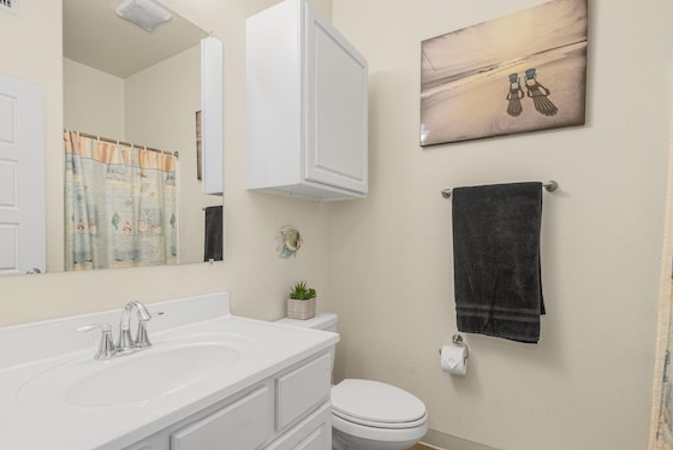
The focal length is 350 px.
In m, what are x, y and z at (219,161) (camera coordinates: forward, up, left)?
(1.40, 0.26, 0.48)

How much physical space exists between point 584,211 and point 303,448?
1.45 meters

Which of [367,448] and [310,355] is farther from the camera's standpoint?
[367,448]

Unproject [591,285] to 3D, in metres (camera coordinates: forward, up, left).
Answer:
(1.52, -0.26, -1.08)

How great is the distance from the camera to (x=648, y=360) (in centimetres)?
142

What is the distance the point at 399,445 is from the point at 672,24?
191 cm

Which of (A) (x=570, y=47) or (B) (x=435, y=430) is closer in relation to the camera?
(A) (x=570, y=47)

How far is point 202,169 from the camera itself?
134cm

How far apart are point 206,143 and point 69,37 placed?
51 centimetres

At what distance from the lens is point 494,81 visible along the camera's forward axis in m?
1.67

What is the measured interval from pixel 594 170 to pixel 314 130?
3.92 ft

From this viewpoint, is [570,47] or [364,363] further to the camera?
[364,363]

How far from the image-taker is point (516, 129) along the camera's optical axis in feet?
5.36

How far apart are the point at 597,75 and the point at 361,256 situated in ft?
4.50

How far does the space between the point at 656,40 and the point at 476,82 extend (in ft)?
2.14

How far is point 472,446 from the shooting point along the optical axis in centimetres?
176

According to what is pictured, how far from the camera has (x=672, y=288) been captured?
1297 millimetres

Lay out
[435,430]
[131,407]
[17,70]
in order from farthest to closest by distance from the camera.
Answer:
[435,430] > [17,70] > [131,407]

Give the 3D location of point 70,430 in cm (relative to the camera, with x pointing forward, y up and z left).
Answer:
(56, -34, 44)

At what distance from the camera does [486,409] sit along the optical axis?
1728mm

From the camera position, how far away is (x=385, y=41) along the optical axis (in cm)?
198

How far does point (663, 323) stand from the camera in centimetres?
132

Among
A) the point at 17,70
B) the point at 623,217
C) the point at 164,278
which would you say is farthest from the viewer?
the point at 623,217
